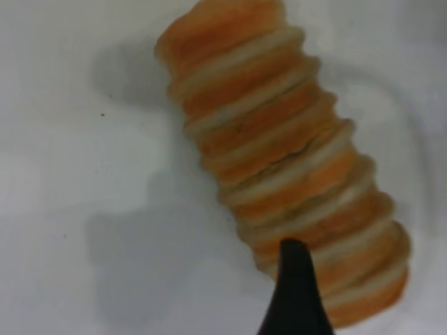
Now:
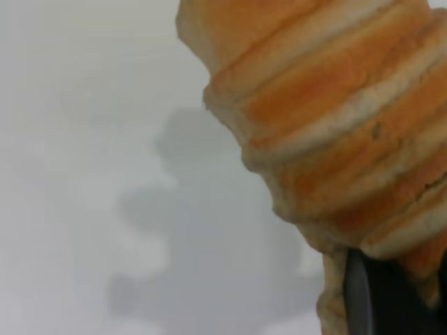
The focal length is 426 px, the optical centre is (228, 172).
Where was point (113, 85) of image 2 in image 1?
out of view
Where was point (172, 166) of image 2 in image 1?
out of view
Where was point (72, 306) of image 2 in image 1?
[49, 191]
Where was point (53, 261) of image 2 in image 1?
[12, 123]
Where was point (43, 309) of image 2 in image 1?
[5, 194]
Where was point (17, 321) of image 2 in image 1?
out of view
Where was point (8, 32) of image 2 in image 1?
out of view
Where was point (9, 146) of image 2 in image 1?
out of view
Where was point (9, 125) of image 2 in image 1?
out of view
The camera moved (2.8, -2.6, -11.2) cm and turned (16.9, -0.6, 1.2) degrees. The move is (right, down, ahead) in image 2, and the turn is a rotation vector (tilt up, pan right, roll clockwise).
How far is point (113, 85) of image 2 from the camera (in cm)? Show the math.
In image 1: out of view, so can't triangulate
Estimated depth: about 32.8 cm
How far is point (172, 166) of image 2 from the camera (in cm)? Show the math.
In image 1: out of view, so can't triangulate
Estimated depth: about 32.3 cm
